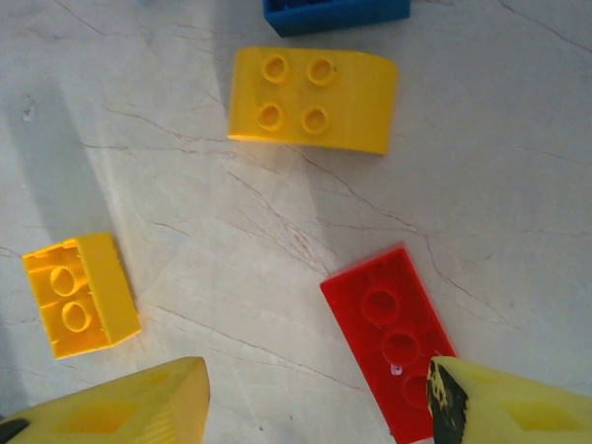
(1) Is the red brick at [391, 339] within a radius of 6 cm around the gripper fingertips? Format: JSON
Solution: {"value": true}
